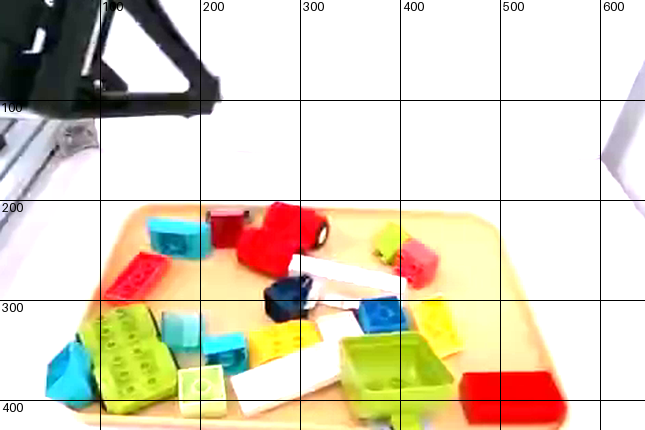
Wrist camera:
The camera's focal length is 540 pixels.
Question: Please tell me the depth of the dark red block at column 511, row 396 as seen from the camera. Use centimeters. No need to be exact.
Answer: 38

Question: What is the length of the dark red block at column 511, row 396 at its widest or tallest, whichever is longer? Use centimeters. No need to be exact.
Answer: 7

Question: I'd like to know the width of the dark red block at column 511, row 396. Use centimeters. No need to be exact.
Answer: 4

